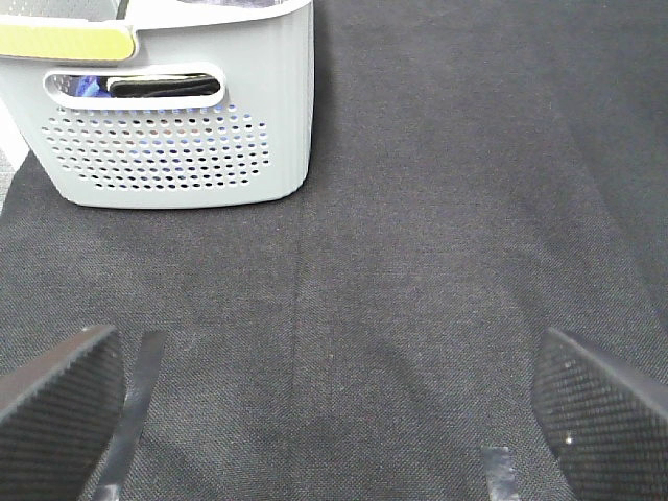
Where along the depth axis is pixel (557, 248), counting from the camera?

425 mm.

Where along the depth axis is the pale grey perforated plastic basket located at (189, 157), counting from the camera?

414 mm.

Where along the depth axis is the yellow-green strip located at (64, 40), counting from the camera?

327 mm.

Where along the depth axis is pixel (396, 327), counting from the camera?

386 mm.

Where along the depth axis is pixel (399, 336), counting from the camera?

381 mm.

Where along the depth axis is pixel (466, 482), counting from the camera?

316 mm.

